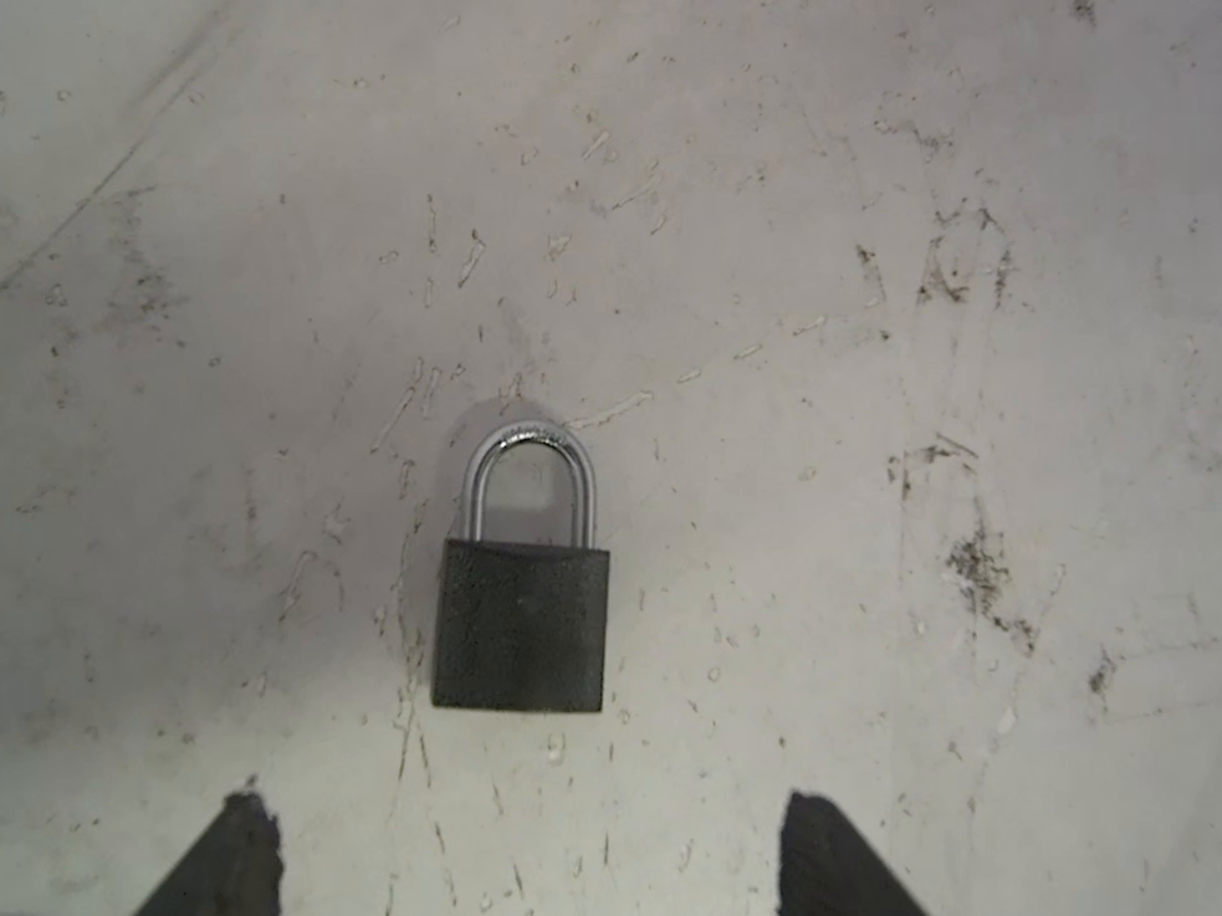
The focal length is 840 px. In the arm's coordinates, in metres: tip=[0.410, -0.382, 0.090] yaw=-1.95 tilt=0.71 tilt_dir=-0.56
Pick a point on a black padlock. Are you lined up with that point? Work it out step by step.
Black padlock: at (523, 597)
Spot straight below the gripper: (473, 744)
Offset right in the picture ≈ 0.007 m
Offset up in the picture ≈ 0.026 m
Picture right, in the arm's axes = (cos(yaw), sin(yaw)) = (cos(-1.95), sin(-1.95)) = (-0.370, -0.929)
Picture up, in the arm's axes = (-sin(yaw), cos(yaw)) = (0.929, -0.370)
Move = offset right × picture right + offset up × picture up = 0.007 × (-0.370, -0.929) + 0.026 × (0.929, -0.370) = (0.022, -0.016) m
Target = tip + move = (0.410, -0.382) + (0.022, -0.016) = (0.432, -0.398) m
Length of the move = √(0.022² + (-0.016)²) = 0.027 m
Lined up (within 0.02 m)? 0.027 ≥ 0.02, so no
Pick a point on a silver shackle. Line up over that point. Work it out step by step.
Silver shackle: at (531, 431)
Spot straight below the gripper: (473, 744)
Offset right in the picture ≈ 0.009 m
Offset up in the picture ≈ 0.055 m
Picture right, in the arm's axes = (cos(yaw), sin(yaw)) = (cos(-1.95), sin(-1.95)) = (-0.370, -0.929)
Picture up, in the arm's axes = (-sin(yaw), cos(yaw)) = (0.929, -0.370)
Move = offset right × picture right + offset up × picture up = 0.009 × (-0.370, -0.929) + 0.055 × (0.929, -0.370) = (0.048, -0.029) m
Target = tip + move = (0.410, -0.382) + (0.048, -0.029) = (0.458, -0.411) m
Length of the move = √(0.048² + (-0.029)²) = 0.056 m
Lined up to begin with (within 0.02 m)? 0.056 ≥ 0.02, so no
